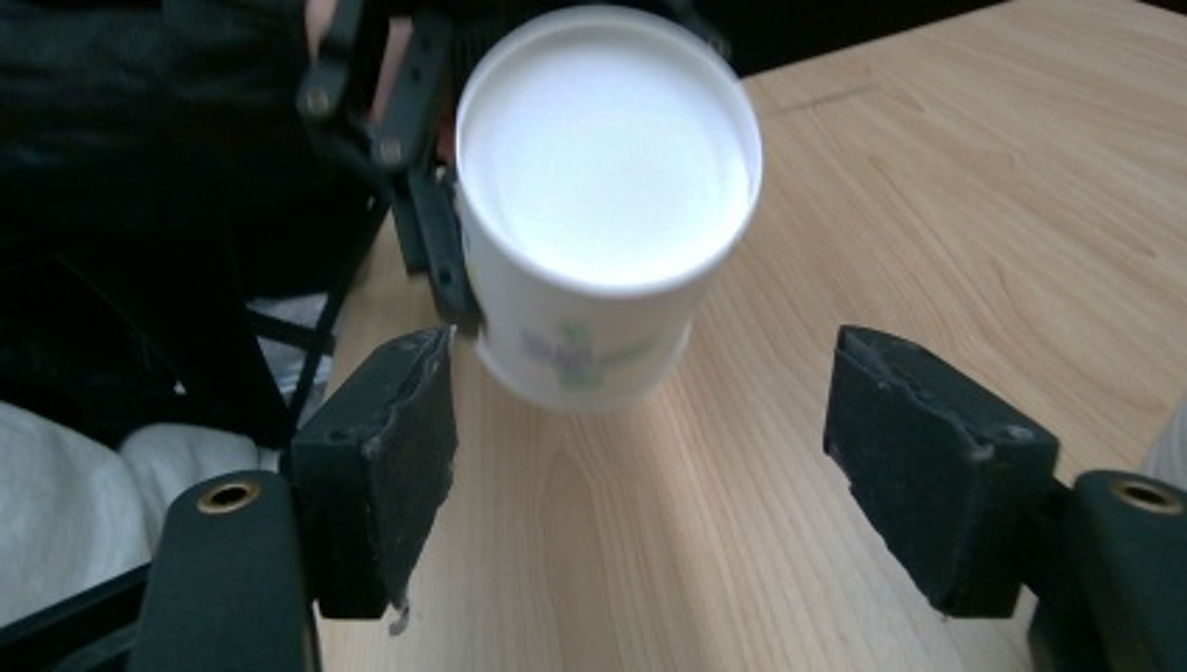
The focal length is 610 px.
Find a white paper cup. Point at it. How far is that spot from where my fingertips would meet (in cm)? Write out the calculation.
Where the fingertips would meet: at (640, 371), depth ≈ 11.2 cm
White paper cup: at (611, 147), depth ≈ 11.1 cm
Ahead = object depth - fingertip depth = 11.1 - 11.2 = -0.1 cm
Right of the fingertips ≈ -0.5 cm
Down from the fingertips ≈ -4.1 cm
Total distance = √(ahead² + right² + down²) = √((-0.1)² + (-0.5)² + (-4.1)²) = 4.1 cm
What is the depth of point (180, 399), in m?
0.390
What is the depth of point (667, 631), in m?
0.207
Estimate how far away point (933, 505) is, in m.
0.074
